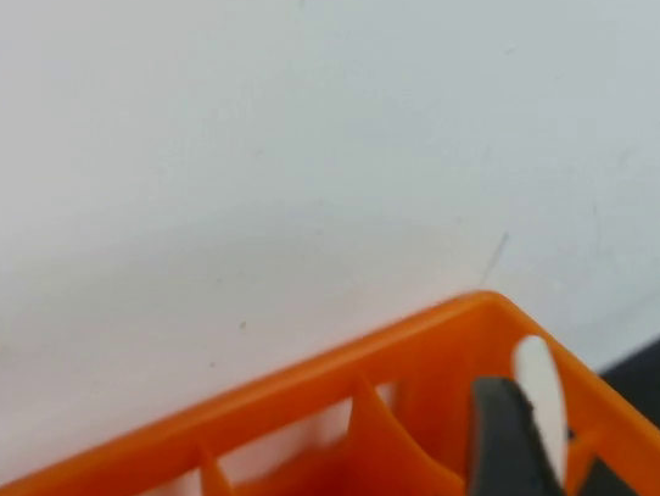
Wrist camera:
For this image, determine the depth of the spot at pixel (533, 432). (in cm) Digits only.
9.3
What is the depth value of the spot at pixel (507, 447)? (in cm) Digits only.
8.8
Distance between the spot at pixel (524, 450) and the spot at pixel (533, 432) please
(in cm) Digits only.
0.7
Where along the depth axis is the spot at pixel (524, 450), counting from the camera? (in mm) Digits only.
87
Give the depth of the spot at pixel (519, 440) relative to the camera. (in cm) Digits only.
8.9
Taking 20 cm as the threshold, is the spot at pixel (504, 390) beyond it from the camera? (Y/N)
N
